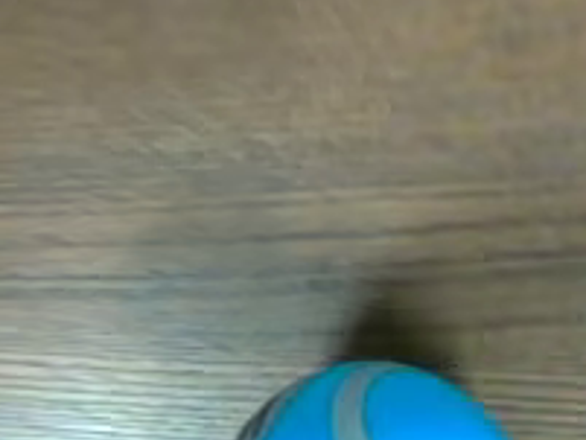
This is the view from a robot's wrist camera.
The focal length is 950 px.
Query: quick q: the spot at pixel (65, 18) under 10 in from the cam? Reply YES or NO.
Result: YES
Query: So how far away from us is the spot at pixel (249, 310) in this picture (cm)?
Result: around 21.5 cm
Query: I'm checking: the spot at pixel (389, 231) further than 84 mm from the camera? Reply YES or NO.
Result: YES
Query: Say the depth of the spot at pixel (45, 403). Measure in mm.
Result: around 236 mm
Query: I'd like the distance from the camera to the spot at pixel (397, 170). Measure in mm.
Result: around 199 mm
